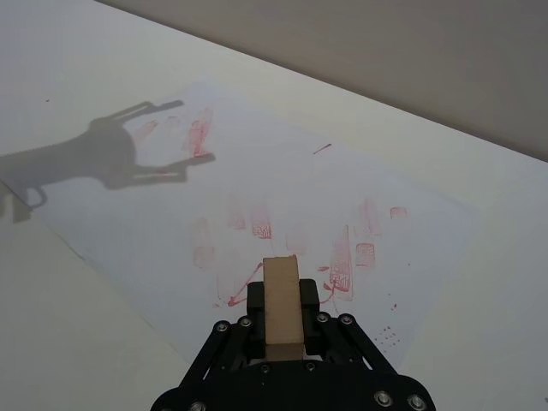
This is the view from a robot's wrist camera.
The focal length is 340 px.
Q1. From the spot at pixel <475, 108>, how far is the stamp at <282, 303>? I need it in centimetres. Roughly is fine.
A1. 30 cm

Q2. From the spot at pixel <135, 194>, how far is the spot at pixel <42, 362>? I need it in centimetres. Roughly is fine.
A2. 12 cm

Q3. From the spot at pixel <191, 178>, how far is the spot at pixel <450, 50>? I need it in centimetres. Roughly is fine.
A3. 27 cm

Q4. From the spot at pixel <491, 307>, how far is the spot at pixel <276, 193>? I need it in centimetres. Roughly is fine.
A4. 16 cm

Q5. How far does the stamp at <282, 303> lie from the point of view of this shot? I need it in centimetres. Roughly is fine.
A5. 16 cm

